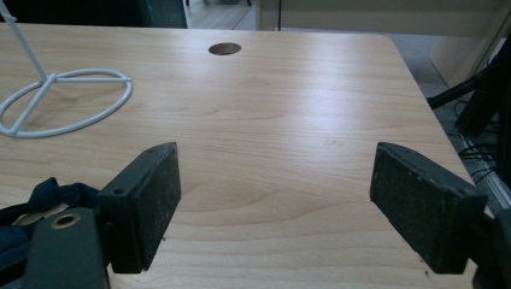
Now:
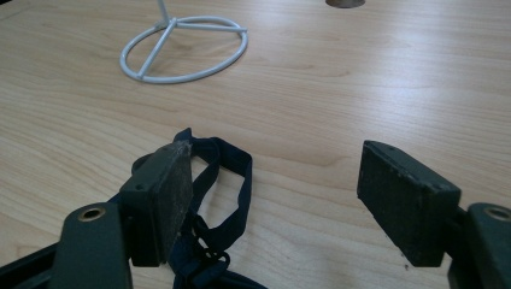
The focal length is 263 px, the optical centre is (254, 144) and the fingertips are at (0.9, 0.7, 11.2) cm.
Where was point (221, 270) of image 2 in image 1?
out of view
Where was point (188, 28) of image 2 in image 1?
[70, 82]
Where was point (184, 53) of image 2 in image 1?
[69, 105]
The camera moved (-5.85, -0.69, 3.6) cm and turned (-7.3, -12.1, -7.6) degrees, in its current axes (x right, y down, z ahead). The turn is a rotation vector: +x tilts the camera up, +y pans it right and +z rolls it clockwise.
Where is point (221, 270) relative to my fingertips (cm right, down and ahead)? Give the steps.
Same point in image 1: out of view, so can't triangulate
Depth by eye ≈ 10.5 cm
Right of the camera = (x - centre x) × depth / focal length = (221 - 254) × 10.5 / 263 = -1.3 cm
Down from the camera = (y - centre y) × depth / focal length = (270 - 144) × 10.5 / 263 = 5.0 cm
From the fingertips = (right, down, depth) - fingertips = (-1.3, 5.0, 10.5) - (0.9, 0.7, 11.2) = (-2.2, 4.3, -0.7) cm
Would closing now pinch that exact spot? no
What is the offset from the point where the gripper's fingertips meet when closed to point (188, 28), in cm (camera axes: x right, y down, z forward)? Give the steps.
Same point in image 1: (70, 82)
Lens distortion: small
With the camera's turn undone = (70, 82) rotated by (7.3, 12.1, 7.6) degrees = (148, 35)
Parallax in x = 148 - 188 = -40 px
Pixels from centre = 148 - 254 = -106 px
Depth = (focal length × move right - pixels from centre × move ahead) / parallax = (263 × (-5.85) - (-106) × 3.6) / (-40) = (-1538.55 - (-381.6)) / (-40) = -1156.95 / (-40) = 28.9 cm
Right of the camera ≈ -7.4 cm
Down from the camera ≈ -12.9 cm
From the fingertips = (right, down, depth) - fingertips = (-7.4, -12.9, 28.9) - (0.9, 0.7, 11.2) = (-8.3, -13.6, 17.7) cm
Would closing now pinch that exact spot? no
